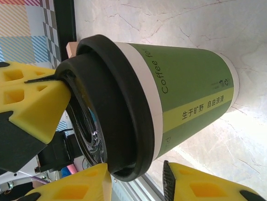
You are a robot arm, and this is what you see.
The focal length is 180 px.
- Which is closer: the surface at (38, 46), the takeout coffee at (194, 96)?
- The takeout coffee at (194, 96) is in front.
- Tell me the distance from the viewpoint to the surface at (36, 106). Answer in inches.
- Close to 4.0 in.
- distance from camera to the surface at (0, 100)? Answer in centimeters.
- 9.9 cm or so.
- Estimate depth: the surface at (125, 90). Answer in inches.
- Maybe 3.2 in.
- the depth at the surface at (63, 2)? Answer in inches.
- About 15.9 in.
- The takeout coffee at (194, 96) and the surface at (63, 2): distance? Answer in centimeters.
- Roughly 41.3 cm in a straight line.
